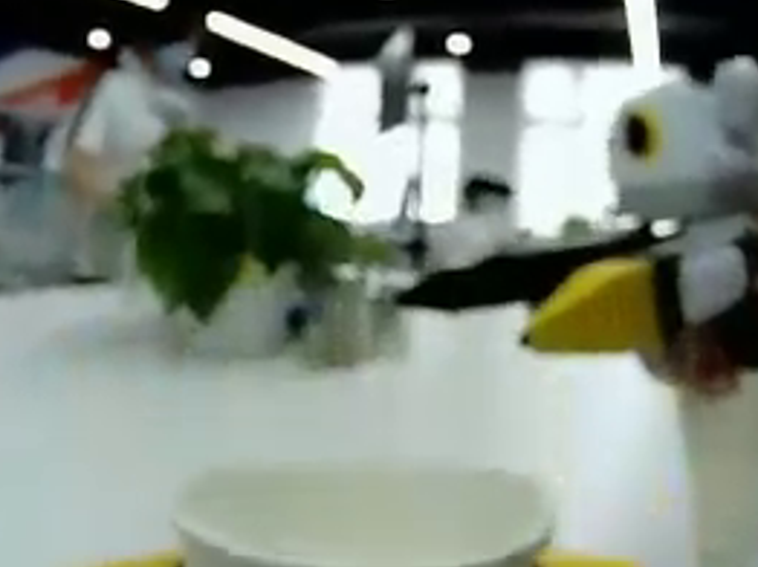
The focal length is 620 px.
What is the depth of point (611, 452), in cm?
51.9
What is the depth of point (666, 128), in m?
0.246
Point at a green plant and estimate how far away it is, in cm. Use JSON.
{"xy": [212, 212], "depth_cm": 69.4}
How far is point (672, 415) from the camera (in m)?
0.630
